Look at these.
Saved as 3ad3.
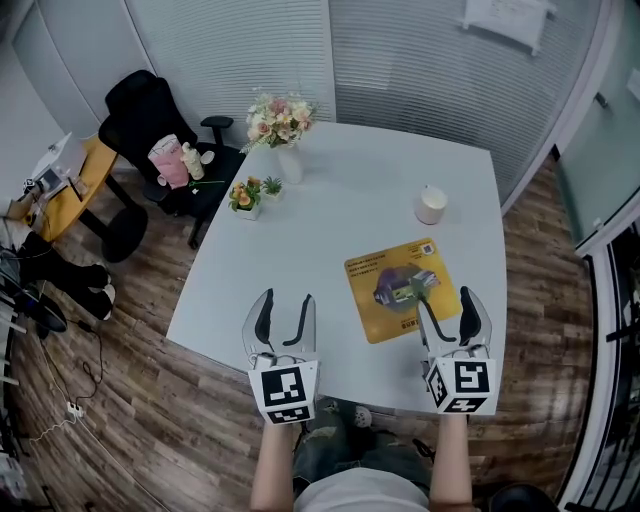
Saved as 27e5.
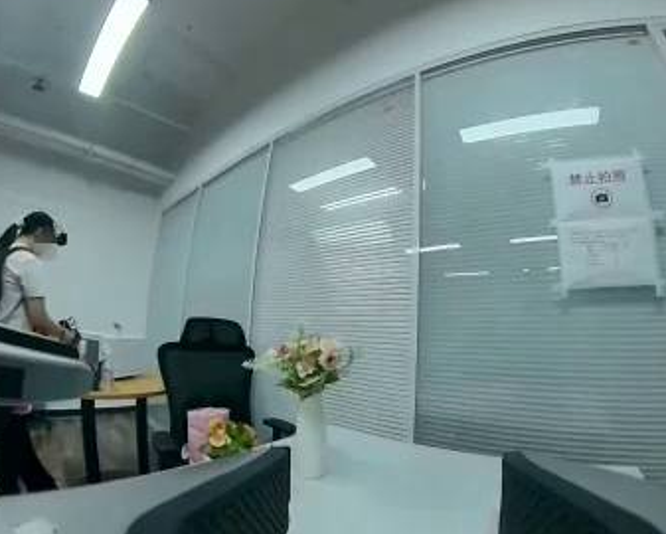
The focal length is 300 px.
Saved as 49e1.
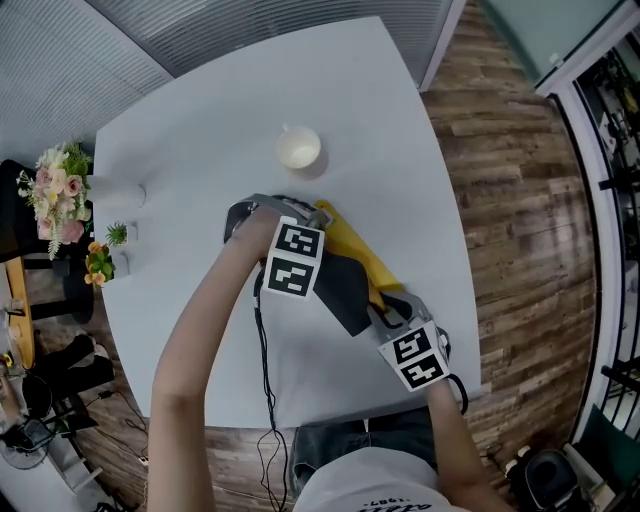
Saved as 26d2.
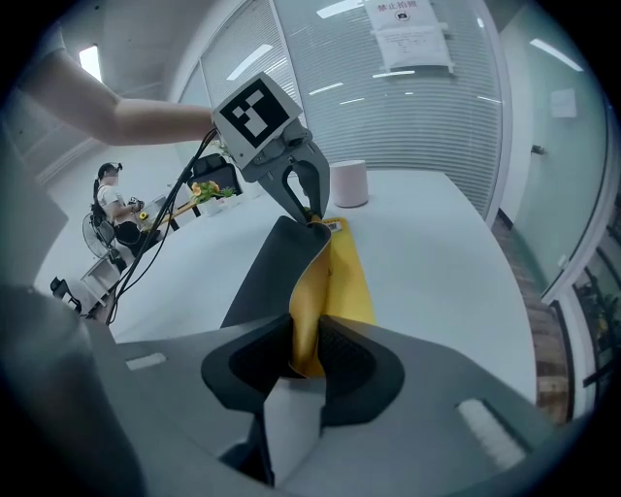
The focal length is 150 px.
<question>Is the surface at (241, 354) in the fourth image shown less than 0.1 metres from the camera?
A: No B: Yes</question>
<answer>B</answer>
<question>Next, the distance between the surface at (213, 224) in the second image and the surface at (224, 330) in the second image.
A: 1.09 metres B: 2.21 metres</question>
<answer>A</answer>
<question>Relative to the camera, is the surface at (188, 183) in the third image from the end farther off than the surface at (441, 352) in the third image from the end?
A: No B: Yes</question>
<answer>B</answer>
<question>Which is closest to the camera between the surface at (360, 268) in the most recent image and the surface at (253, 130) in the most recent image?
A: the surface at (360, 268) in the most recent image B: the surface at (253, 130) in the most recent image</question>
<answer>B</answer>
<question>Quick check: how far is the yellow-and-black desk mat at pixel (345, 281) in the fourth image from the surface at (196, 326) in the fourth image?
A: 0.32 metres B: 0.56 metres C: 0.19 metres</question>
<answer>C</answer>
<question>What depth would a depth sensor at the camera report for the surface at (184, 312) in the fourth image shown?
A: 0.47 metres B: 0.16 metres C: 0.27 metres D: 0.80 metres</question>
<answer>B</answer>
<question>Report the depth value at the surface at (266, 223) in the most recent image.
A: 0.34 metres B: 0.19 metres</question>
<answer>A</answer>
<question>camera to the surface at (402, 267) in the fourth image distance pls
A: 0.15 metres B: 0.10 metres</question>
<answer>A</answer>
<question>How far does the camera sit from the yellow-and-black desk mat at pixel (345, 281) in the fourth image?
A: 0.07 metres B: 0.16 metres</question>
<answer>B</answer>
